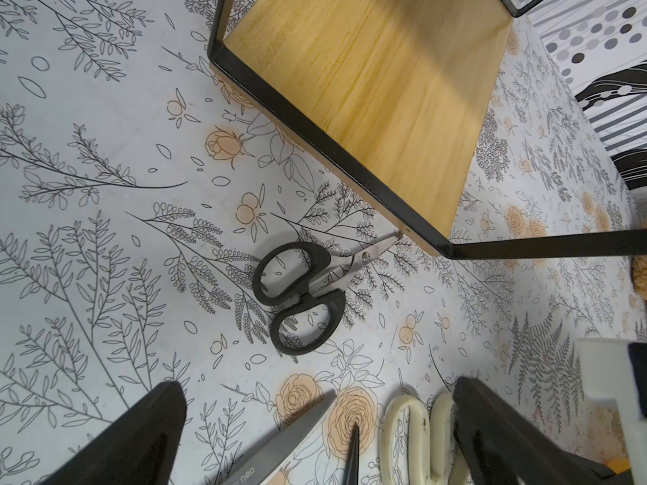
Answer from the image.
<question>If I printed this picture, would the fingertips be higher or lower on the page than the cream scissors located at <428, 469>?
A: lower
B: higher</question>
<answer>B</answer>
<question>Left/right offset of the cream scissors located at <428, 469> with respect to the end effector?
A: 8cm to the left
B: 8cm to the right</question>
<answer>B</answer>
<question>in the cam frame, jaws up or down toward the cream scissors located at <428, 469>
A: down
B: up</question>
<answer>A</answer>
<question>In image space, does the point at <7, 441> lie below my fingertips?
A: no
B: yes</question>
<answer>B</answer>
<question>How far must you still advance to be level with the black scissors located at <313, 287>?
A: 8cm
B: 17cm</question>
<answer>A</answer>
